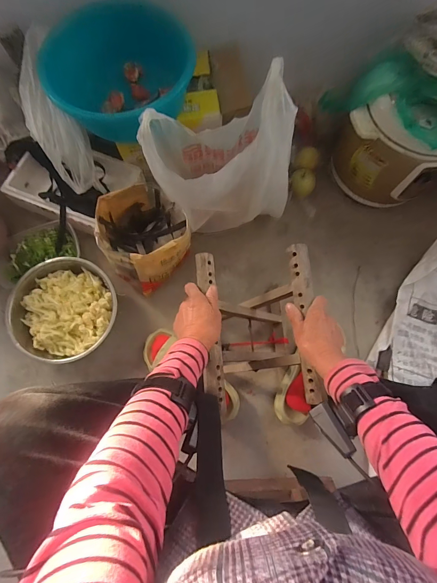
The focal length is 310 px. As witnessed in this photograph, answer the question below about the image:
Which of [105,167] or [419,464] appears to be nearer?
[419,464]

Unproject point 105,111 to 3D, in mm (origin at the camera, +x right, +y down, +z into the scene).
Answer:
(-257, -409, 702)

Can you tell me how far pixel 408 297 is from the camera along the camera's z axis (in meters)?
0.767

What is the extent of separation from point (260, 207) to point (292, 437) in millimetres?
548

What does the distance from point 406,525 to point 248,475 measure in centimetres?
46.3

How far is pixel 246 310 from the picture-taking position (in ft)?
2.084

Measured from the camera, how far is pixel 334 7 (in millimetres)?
734

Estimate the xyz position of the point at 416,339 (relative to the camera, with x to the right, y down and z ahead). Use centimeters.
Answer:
(49.8, 12.0, 77.8)

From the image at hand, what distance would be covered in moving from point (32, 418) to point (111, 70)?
2.490ft

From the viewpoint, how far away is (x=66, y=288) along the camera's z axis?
74.5 centimetres

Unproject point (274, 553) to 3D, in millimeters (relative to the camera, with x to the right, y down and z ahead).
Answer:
(34, 161, 190)

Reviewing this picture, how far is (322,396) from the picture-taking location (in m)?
0.484

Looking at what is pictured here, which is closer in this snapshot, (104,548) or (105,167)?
(104,548)

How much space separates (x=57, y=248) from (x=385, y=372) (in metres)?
0.881

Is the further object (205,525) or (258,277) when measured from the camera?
(258,277)

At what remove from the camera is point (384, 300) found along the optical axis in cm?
81.7

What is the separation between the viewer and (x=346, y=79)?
79.8 centimetres

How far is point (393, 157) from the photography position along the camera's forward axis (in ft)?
2.298

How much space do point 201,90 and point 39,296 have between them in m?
0.622

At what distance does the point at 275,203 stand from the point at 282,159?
135 millimetres

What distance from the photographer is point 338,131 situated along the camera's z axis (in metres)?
0.836

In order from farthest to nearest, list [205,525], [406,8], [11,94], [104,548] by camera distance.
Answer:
[11,94], [406,8], [205,525], [104,548]

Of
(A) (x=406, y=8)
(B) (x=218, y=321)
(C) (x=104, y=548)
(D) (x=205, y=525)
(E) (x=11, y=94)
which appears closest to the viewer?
(C) (x=104, y=548)
